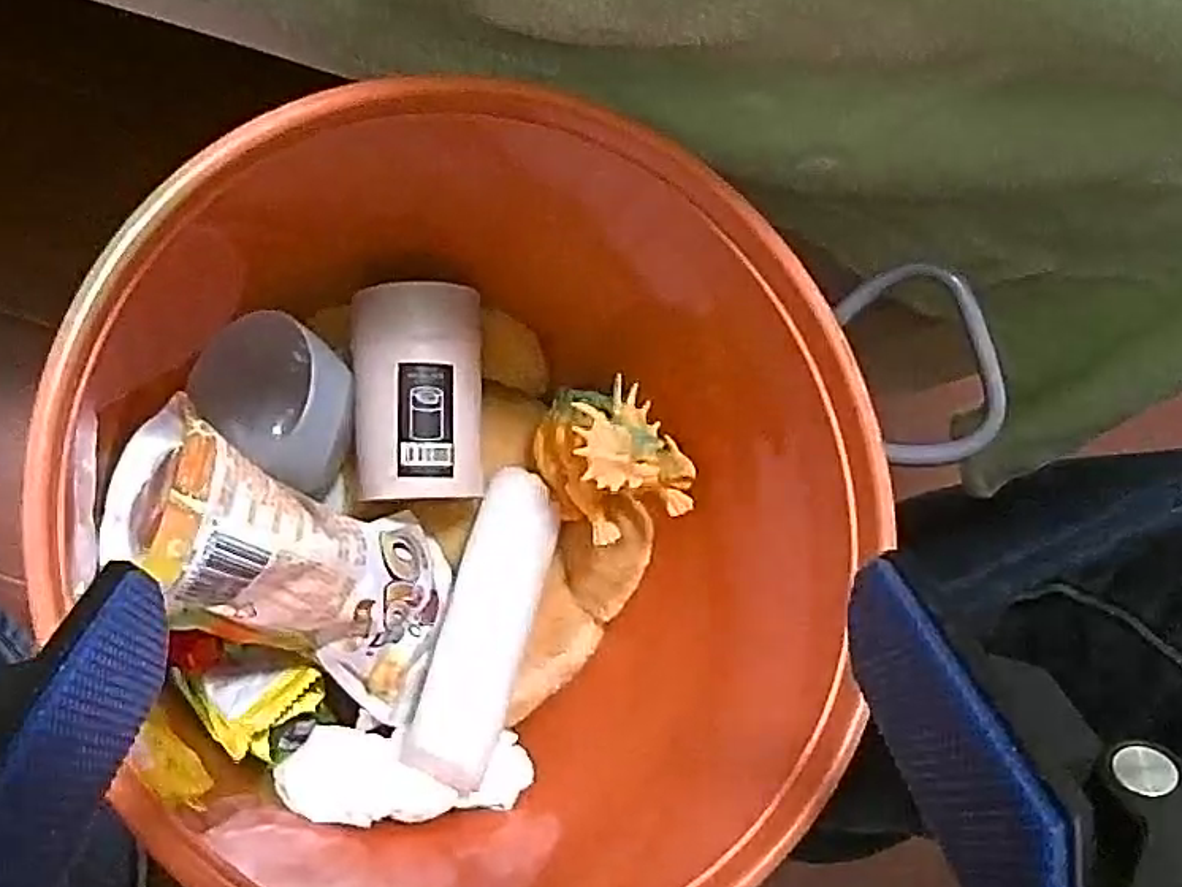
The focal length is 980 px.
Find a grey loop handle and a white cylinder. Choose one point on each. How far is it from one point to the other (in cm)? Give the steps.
Grey loop handle: pixel (870, 293), depth ≈ 29.0 cm
White cylinder: pixel (412, 342), depth ≈ 34.1 cm
Offset in the image plane ≈ 14.7 cm
Depth offset = 34.1 − 29.0 = 5.1 cm
Distance = √(offset in the image plane² + depth offset²) = √(14.7² + 5.1²) = 15.6 cm
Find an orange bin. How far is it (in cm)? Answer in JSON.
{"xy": [712, 723], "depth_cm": 30.6}
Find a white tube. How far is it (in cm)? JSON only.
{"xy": [457, 723], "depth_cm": 31.3}
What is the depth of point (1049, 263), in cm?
30.5
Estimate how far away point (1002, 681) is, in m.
0.083
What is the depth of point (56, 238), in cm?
45.2
